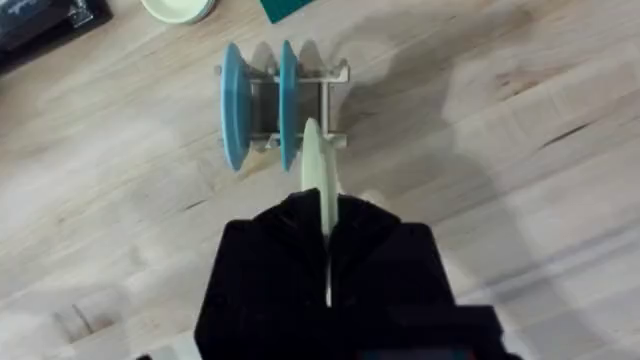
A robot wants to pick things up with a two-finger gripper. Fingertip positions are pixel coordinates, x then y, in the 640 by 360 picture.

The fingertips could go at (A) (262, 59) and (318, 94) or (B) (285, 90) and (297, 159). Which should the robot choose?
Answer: A

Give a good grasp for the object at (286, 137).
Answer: [[275, 106], [311, 107]]

